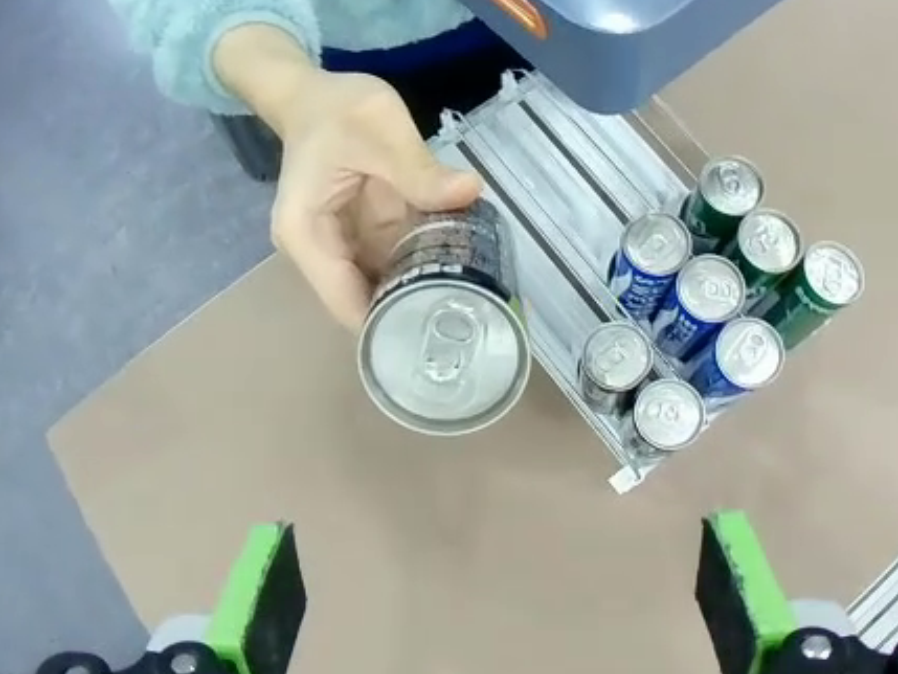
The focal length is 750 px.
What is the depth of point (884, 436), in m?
0.634
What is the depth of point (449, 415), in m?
0.229
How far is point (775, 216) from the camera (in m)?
0.550
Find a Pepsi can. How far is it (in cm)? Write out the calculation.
Location: (742, 363)
Opposite edges: (718, 337), (758, 388)
Apparent size = √((758 - 718)² + (388 - 337)²) = 65 px
Actual size ≈ 4.7 cm
Depth = focal length × actual size / apparent size = 750 × 4.7 / 65 = 54.2 cm
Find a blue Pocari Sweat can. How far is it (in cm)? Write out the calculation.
Location: (654, 248)
Opposite edges: (619, 250), (674, 277)
Apparent size = √((674 - 619)² + (277 - 250)²) = 61 px
Actual size ≈ 4.5 cm
Depth = focal length × actual size / apparent size = 750 × 4.5 / 61 = 55.3 cm
